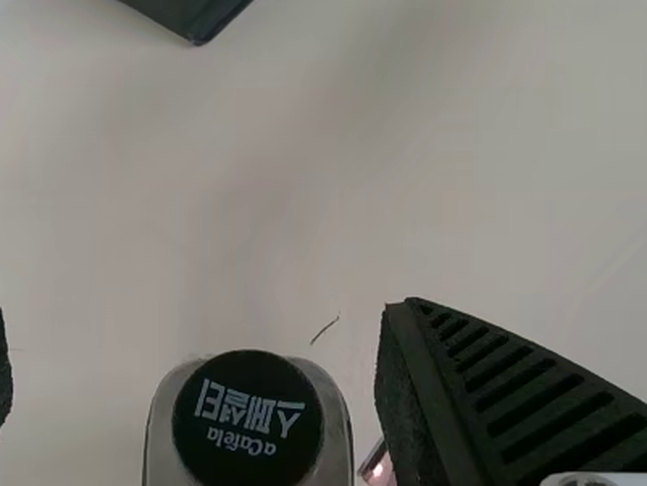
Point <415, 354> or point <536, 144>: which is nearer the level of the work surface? Point <536, 144>
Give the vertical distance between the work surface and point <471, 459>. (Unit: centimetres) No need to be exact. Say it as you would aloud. Twenty-four centimetres
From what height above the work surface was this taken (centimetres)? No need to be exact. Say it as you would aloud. Thirty-three centimetres
